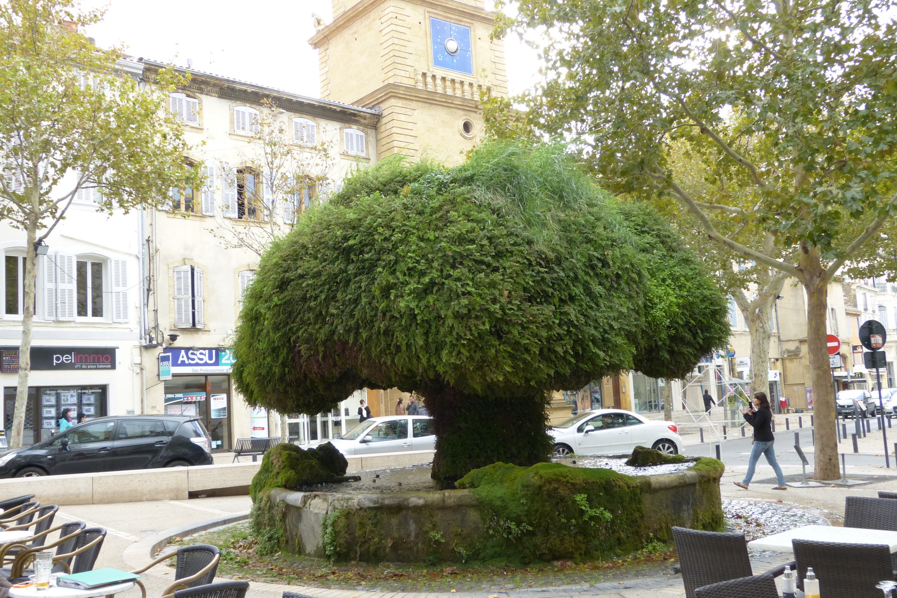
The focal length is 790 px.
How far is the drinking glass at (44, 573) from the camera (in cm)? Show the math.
Edge pixels: (43, 551), (42, 590)
Real size ≈ 23.6 cm
Apparent size = √((43 − 42)² + (590 − 551)²) = 39 px
Depth = focal length × real size / apparent size = 790 × 23.6 / 39 = 478.1 cm
